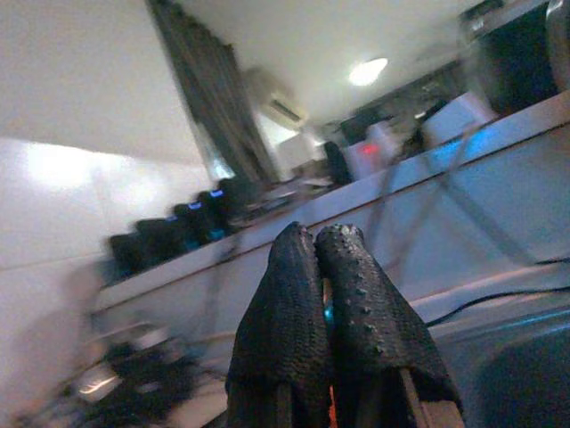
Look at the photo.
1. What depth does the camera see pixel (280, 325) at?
Somewhere near 61mm.
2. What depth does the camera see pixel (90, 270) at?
Somewhere near 785mm.
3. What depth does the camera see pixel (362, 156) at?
Somewhere near 594mm.
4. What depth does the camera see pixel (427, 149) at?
Somewhere near 497mm.
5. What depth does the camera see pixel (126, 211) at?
Somewhere near 922mm.
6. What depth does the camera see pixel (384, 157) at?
Somewhere near 555mm.
